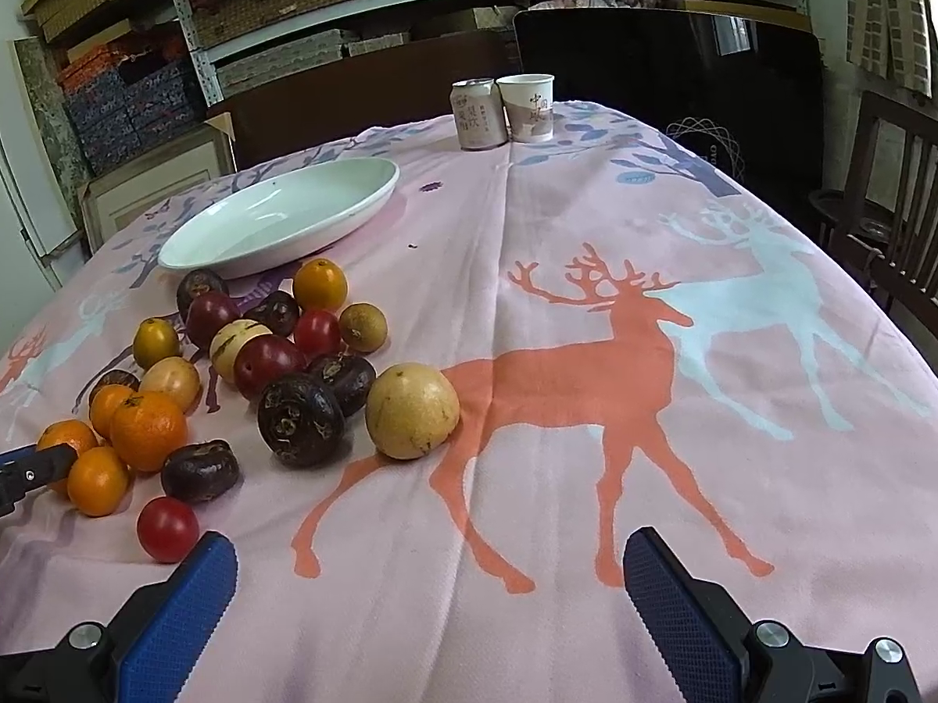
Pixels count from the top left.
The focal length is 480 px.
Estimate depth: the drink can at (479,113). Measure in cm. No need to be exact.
52 centimeters.
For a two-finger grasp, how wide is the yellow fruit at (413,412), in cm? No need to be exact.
4 centimeters.
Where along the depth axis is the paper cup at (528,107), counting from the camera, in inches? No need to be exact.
20 inches.
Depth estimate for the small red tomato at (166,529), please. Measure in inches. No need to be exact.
7 inches.
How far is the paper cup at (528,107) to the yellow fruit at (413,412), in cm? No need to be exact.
49 centimeters.
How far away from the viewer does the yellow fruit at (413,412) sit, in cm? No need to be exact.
20 centimeters.
